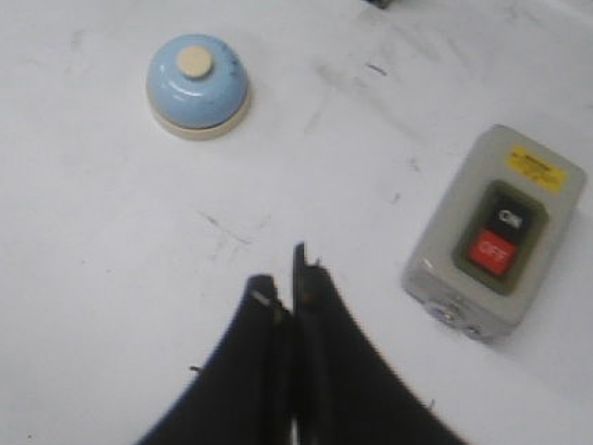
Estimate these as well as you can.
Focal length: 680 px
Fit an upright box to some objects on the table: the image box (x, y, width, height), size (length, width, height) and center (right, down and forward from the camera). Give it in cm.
gray switch box: [403, 125, 183, 216], [9.9, 5.9, 5.4], [10.1, 0.6, 37.4] cm
blue round push button: [147, 33, 103, 106], [5.6, 5.3, 4.2], [-5.8, -7.7, 39.1] cm

